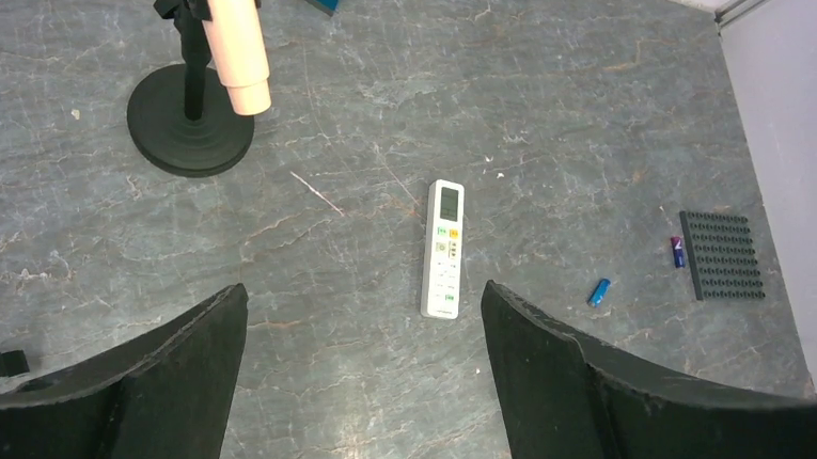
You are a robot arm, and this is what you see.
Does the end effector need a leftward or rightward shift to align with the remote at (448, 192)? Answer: right
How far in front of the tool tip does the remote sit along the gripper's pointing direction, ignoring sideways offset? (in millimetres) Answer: 279
